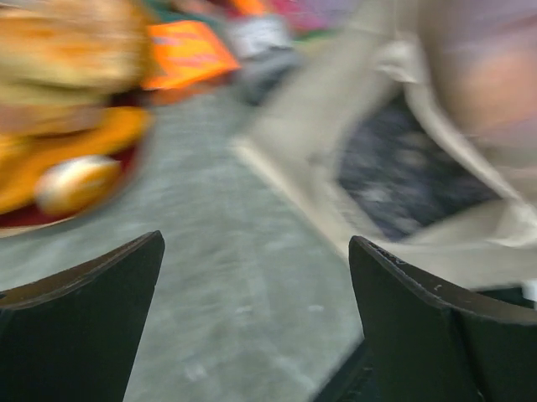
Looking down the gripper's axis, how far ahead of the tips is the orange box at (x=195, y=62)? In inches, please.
Around 15.3 in
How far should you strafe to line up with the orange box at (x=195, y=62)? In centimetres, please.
Left 10.7 cm
